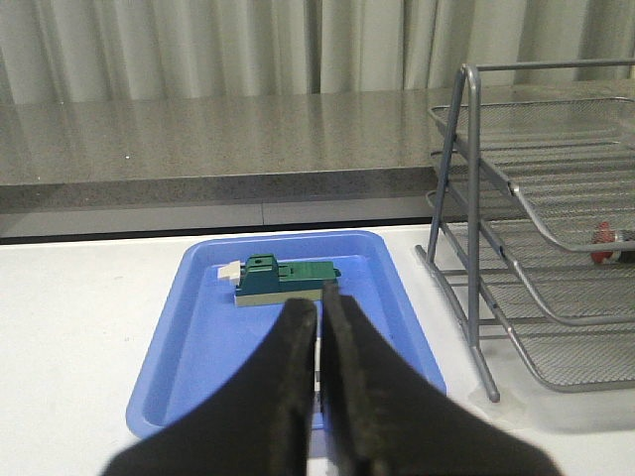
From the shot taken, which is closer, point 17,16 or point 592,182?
point 592,182

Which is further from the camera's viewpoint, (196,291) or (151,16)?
(151,16)

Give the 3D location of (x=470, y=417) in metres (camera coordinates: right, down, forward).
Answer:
(0.022, 0.029, 0.070)

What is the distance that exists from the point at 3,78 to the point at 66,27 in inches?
8.45

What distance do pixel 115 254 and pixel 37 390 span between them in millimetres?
261

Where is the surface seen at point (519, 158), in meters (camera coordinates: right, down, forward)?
(0.223, -0.064, 0.544)

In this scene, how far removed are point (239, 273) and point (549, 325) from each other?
0.333m

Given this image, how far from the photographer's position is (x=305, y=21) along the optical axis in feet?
3.666

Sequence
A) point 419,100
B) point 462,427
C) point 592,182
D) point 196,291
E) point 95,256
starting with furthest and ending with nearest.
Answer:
point 419,100 → point 95,256 → point 196,291 → point 592,182 → point 462,427

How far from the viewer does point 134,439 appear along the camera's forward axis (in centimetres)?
40.4

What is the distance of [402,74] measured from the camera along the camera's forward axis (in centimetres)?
120.3

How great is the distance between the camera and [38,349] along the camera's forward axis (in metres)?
0.514

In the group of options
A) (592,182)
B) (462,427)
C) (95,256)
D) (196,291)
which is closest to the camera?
(462,427)

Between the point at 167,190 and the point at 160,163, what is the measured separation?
2.95 inches

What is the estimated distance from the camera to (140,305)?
0.578 metres

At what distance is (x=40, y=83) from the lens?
3.987 ft

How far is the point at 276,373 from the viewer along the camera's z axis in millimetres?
83

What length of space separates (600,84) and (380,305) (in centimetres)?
95.2

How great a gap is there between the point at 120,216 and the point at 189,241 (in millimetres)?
110

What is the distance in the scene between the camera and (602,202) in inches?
17.37

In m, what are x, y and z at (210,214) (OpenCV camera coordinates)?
(-0.163, -0.002, 0.736)

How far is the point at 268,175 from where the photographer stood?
27.83 inches

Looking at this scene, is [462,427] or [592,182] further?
[592,182]
